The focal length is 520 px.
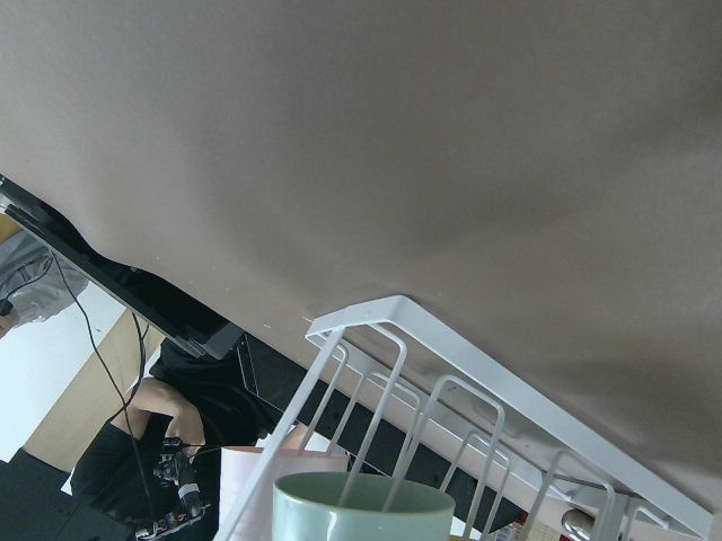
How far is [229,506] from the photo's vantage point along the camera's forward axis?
0.29 m

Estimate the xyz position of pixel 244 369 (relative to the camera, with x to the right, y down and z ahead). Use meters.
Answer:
(-0.119, 0.097, 0.532)

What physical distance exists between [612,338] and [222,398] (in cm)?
146.5

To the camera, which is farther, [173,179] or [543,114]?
[173,179]

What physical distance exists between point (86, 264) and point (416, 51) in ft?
1.57

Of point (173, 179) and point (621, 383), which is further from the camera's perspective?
point (173, 179)

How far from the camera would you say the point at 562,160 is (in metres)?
0.12

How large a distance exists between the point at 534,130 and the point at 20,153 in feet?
1.21

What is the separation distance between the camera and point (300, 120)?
163 millimetres

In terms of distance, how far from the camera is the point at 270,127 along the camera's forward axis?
17.5cm

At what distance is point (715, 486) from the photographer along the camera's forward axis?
9.85 inches

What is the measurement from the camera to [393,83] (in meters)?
0.13

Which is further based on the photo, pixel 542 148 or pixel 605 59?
pixel 542 148

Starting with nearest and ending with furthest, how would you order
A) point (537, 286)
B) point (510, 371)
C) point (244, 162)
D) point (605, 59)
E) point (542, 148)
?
1. point (605, 59)
2. point (542, 148)
3. point (537, 286)
4. point (244, 162)
5. point (510, 371)

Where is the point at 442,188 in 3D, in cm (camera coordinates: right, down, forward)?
(2.4, -2.5, 15.7)

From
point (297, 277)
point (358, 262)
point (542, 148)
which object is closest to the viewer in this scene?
point (542, 148)

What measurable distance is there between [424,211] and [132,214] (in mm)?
252

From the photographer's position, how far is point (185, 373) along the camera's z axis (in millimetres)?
1498

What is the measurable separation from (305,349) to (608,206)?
355 mm

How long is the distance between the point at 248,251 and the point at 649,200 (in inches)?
8.73

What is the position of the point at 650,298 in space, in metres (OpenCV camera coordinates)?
(0.083, 0.007, 0.151)

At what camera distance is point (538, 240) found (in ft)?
0.51

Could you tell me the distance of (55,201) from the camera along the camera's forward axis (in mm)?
434
